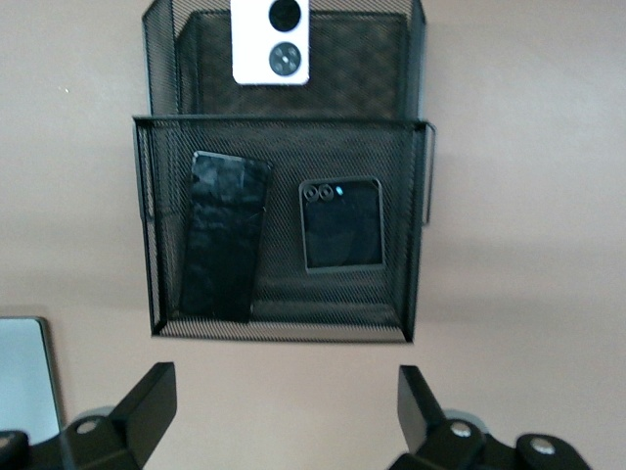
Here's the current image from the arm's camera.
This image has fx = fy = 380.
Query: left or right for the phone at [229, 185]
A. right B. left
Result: B
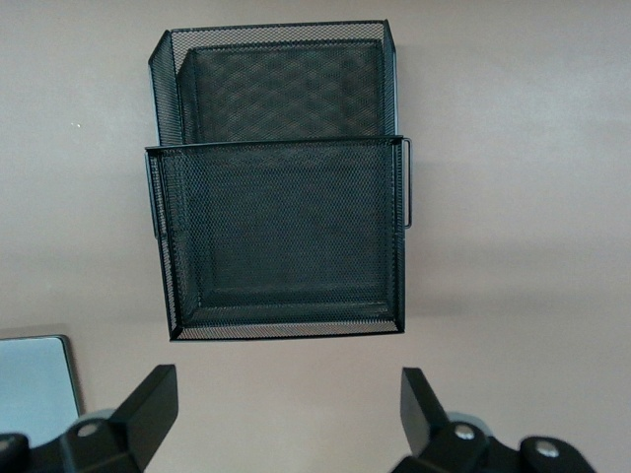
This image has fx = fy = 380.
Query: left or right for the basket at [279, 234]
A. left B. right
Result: A
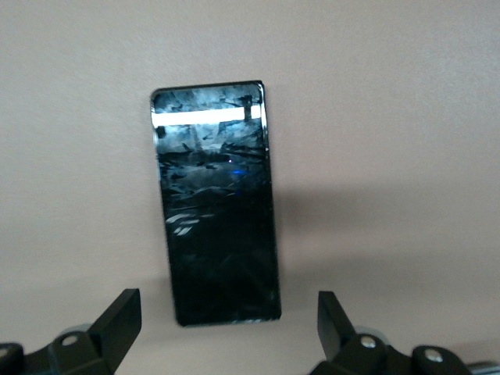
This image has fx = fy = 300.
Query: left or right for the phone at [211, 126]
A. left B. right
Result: A
